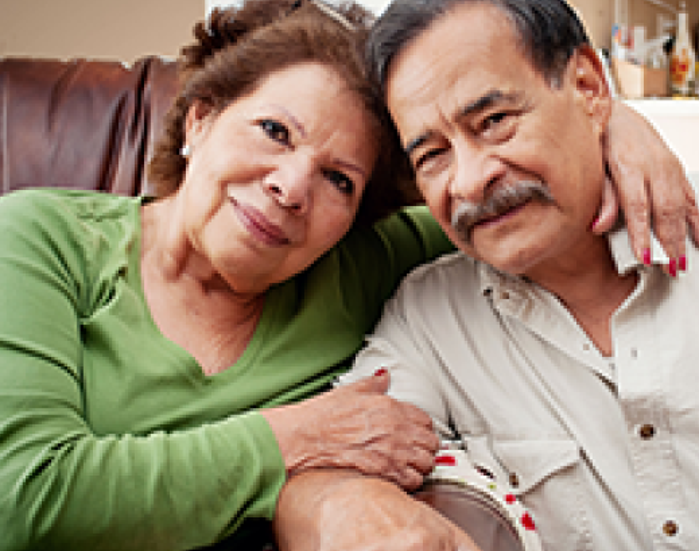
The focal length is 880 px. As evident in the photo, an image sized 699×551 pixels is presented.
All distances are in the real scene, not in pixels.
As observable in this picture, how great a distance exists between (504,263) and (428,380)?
26cm

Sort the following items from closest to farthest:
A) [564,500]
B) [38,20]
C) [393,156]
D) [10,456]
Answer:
[10,456]
[564,500]
[393,156]
[38,20]

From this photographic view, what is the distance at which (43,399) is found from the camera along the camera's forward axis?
1092mm

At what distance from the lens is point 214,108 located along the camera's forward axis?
1.43m

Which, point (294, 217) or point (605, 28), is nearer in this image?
point (294, 217)

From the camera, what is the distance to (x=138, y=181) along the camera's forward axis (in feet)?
6.22

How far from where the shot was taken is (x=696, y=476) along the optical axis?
1.20 meters

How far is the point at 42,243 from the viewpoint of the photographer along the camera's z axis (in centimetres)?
124

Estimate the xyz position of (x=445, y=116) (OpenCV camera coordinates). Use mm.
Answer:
(132, -219, 1212)

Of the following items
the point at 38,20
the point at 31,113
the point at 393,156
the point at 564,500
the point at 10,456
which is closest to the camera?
the point at 10,456

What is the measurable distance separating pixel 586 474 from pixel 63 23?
10.3 ft

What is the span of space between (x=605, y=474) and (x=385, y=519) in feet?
1.25

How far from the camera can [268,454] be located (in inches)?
45.4

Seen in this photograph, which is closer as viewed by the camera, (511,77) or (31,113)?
(511,77)

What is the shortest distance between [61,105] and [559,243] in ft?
4.00

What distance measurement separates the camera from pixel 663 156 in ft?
4.27

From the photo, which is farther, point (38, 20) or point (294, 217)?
point (38, 20)

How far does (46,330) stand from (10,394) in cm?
12

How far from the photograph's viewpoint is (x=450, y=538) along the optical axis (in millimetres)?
1033

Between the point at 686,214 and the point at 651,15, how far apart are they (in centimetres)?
359

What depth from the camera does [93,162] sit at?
6.22 ft

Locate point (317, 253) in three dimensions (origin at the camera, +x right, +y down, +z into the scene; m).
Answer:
(-0.05, -0.03, 1.38)

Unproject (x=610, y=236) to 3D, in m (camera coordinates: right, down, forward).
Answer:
(0.38, -0.06, 1.27)
